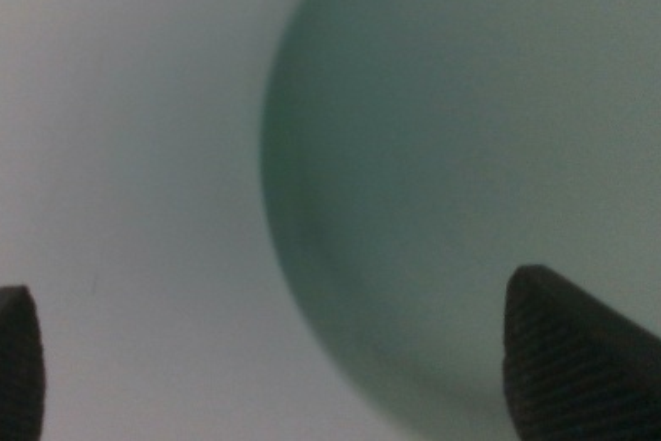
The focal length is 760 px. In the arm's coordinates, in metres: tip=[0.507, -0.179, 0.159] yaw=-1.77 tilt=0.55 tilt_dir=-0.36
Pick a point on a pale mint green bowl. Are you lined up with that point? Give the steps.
Pale mint green bowl: at (532, 105)
Spot straight below the gripper: (238, 308)
Offset right in the picture ≈ 0.100 m
Offset up in the picture ≈ 0.064 m
Picture right, in the arm's axes = (cos(yaw), sin(yaw)) = (cos(-1.77), sin(-1.77)) = (-0.198, -0.980)
Picture up, in the arm's axes = (-sin(yaw), cos(yaw)) = (0.980, -0.198)
Move = offset right × picture right + offset up × picture up = 0.100 × (-0.198, -0.980) + 0.064 × (0.980, -0.198) = (0.043, -0.111) m
Target = tip + move = (0.507, -0.179) + (0.043, -0.111) = (0.550, -0.290) m
Distance to move = √(0.043² + (-0.111)²) = 0.119 m
Lined up (within 0.02 m)? 0.119 ≥ 0.02, so no
